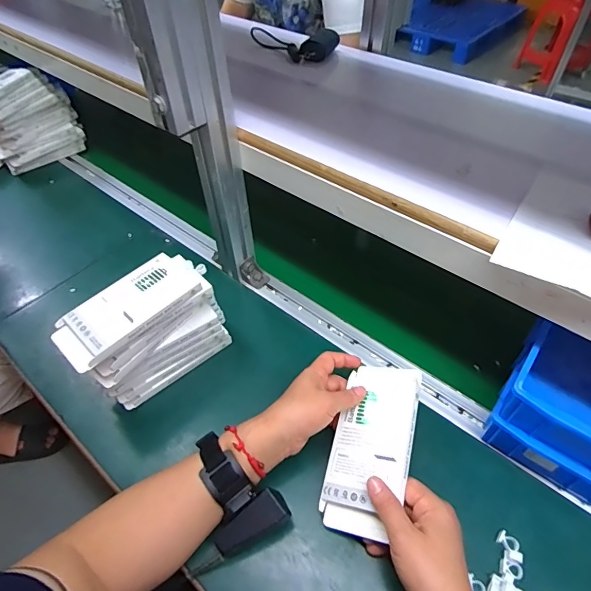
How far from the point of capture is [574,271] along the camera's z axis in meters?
0.333

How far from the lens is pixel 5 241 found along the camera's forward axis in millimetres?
726

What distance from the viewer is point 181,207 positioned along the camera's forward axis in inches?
45.46

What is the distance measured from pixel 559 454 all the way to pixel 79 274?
0.674 m

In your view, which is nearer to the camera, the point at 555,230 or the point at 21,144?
the point at 555,230

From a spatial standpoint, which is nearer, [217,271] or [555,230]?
[555,230]

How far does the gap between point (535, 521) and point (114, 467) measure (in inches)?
18.45

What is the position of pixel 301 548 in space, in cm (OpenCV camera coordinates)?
(0.6, 24.6, 40.1)

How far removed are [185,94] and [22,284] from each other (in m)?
0.427

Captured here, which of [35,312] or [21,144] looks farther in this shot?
[21,144]

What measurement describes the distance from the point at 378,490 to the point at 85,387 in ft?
1.196

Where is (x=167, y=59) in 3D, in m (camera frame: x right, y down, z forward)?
(-0.120, -0.219, 0.383)

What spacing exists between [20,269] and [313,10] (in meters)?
0.937

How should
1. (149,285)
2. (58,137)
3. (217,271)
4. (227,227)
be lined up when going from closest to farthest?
(149,285)
(227,227)
(217,271)
(58,137)

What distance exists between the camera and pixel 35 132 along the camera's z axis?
2.634 feet

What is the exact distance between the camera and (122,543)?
35.5cm

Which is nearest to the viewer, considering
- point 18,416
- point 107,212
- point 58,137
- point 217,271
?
point 217,271

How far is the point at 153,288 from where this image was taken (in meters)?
0.463

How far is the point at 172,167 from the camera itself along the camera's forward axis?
1.079 meters

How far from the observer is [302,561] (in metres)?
0.393

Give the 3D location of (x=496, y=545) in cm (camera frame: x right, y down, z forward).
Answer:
(19.3, 24.1, 39.5)

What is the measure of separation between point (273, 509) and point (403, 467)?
0.129m

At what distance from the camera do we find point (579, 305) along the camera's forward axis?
0.331m
